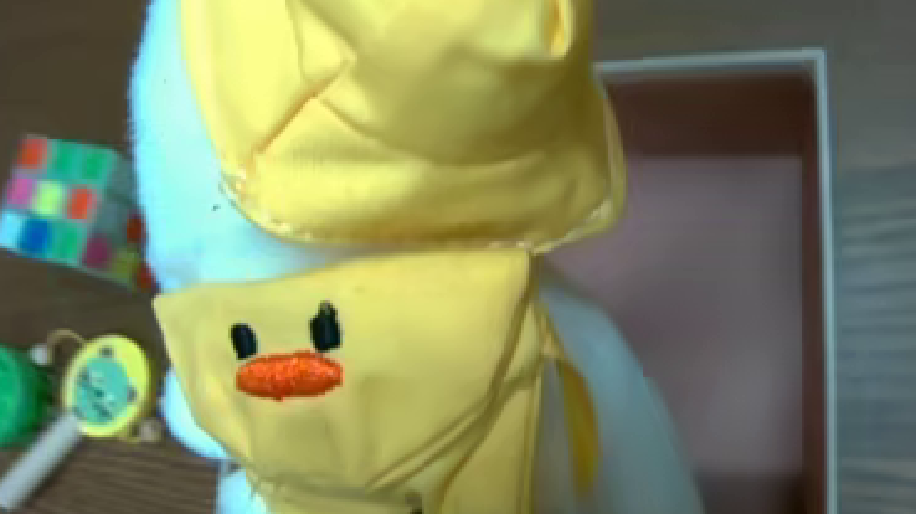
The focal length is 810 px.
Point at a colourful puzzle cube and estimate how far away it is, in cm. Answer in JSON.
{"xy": [68, 222], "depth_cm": 36.9}
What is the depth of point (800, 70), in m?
0.247
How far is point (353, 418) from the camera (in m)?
0.072
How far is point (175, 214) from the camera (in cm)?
7.9
